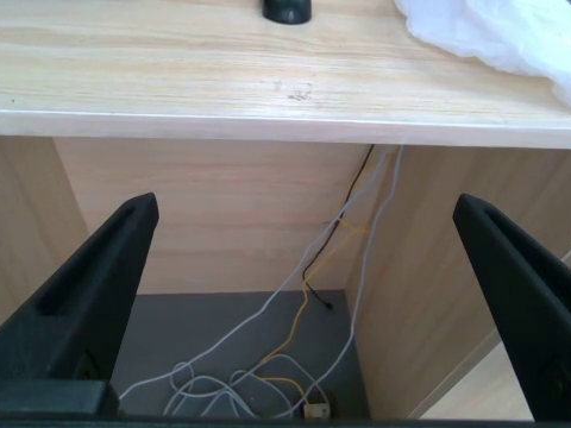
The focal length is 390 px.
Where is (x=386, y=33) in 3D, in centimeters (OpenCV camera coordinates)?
(9.7, -17.3, 38.6)

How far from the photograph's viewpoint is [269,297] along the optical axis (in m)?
1.25

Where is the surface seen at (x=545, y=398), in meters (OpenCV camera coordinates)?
(0.059, 0.042, 0.090)

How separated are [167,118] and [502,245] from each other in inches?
6.99

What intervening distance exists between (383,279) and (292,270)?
32.3 centimetres

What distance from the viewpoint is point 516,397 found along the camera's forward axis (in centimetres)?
76.1

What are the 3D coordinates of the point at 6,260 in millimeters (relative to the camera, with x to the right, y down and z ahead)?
(-451, 76, 632)

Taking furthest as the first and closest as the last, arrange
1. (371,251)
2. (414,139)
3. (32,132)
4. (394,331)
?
(371,251) → (394,331) → (414,139) → (32,132)

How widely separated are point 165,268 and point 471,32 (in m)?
1.00

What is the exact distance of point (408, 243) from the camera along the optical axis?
85.2 cm

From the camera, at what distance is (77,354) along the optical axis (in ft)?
0.26

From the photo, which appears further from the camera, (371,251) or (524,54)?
(371,251)

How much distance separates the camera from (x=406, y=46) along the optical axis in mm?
365

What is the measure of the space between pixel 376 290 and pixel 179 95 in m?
0.88

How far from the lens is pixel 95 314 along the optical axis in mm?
87

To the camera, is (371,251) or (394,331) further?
(371,251)

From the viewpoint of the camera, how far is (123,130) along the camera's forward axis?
0.22 m

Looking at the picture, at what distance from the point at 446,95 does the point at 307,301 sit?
103.3 cm

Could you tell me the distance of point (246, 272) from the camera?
1198mm

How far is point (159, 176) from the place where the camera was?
0.91 m

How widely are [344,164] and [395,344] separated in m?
0.43

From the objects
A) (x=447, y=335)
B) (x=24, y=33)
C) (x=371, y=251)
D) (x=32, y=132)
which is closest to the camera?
(x=32, y=132)

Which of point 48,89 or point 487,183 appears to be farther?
point 487,183
